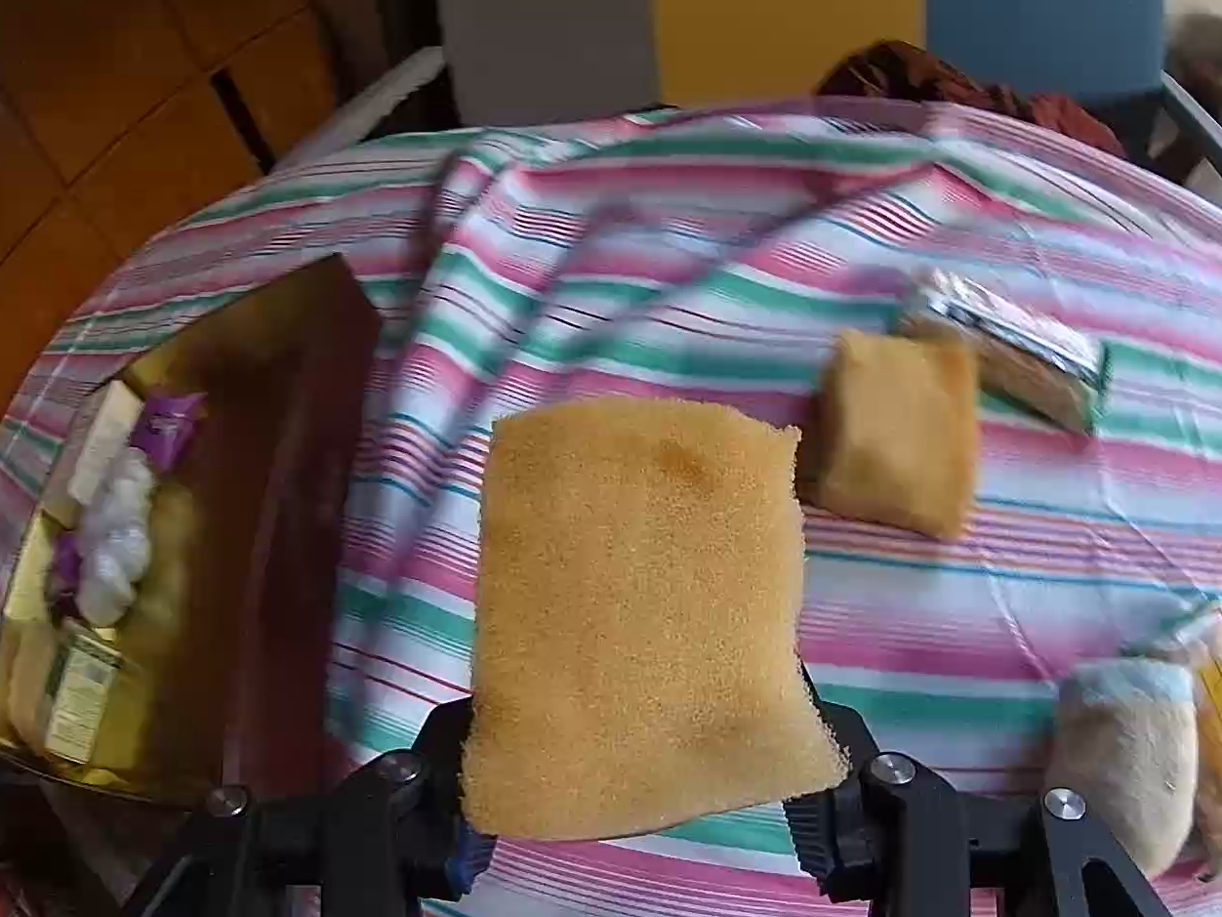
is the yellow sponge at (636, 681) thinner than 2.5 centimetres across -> Nope
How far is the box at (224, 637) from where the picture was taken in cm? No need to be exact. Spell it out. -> Twenty-three centimetres
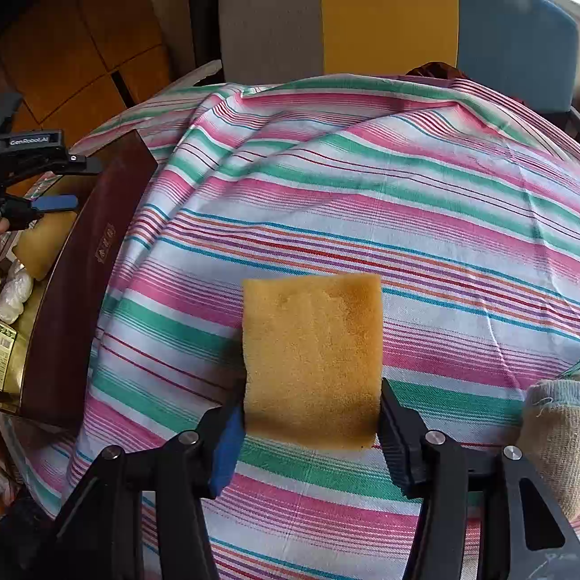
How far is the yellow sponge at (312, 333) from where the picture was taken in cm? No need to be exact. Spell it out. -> Ten centimetres
